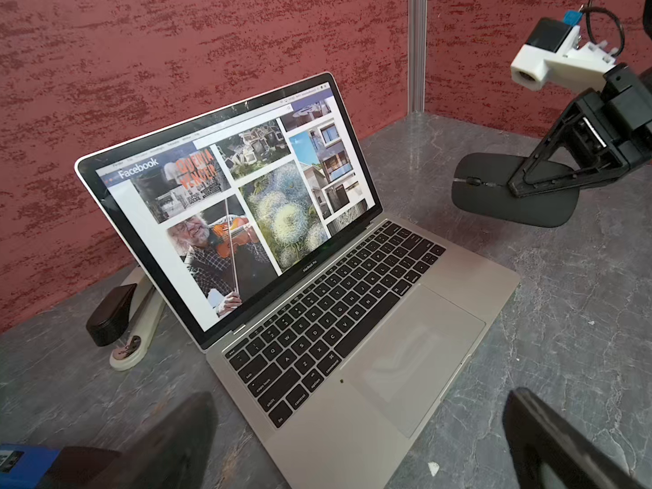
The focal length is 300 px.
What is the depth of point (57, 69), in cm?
35.6
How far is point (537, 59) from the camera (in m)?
0.27
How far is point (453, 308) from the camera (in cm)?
33.7
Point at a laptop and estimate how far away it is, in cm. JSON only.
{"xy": [337, 312], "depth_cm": 34.8}
